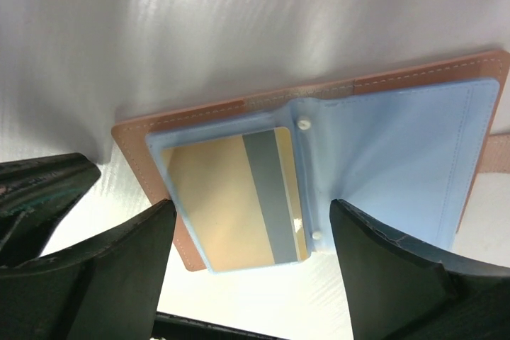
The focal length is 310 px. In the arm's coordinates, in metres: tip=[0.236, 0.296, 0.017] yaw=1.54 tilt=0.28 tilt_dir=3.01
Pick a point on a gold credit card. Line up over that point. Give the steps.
Gold credit card: at (232, 173)
Where the gripper would land: (251, 205)
Error right in the picture ≈ -0.009 m
Error up in the picture ≈ 0.021 m
Picture right, in the arm's axes = (cos(yaw), sin(yaw)) = (cos(1.54), sin(1.54)) = (0.031, 1.000)
Picture up, in the arm's axes = (-sin(yaw), cos(yaw)) = (-1.000, 0.031)
Move = error right * picture right + error up * picture up = -0.009 * (0.031, 1.000) + 0.021 * (-1.000, 0.031) = (-0.021, -0.008) m
Target = tip + move = (0.236, 0.296) + (-0.021, -0.008) = (0.215, 0.288) m
Length of the move = sqrt((-0.021)^2 + (-0.008)^2) = 0.022 m
Lined up before moving (within 0.02 m)? 0.022 >= 0.02, so no
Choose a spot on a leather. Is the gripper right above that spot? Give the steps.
Leather: at (486, 64)
Where the gripper would land: (251, 205)
Error right in the picture ≈ 0.091 m
Error up in the picture ≈ 0.066 m
Picture right, in the arm's axes = (cos(yaw), sin(yaw)) = (cos(1.54), sin(1.54)) = (0.031, 1.000)
Picture up, in the arm's axes = (-sin(yaw), cos(yaw)) = (-1.000, 0.031)
Move = error right * picture right + error up * picture up = 0.091 * (0.031, 1.000) + 0.066 * (-1.000, 0.031) = (-0.063, 0.093) m
Target = tip + move = (0.236, 0.296) + (-0.063, 0.093) = (0.173, 0.389) m
Length of the move = sqrt((-0.063)^2 + 0.093^2) = 0.112 m
Lined up (within 0.02 m)? 0.112 >= 0.02, so no
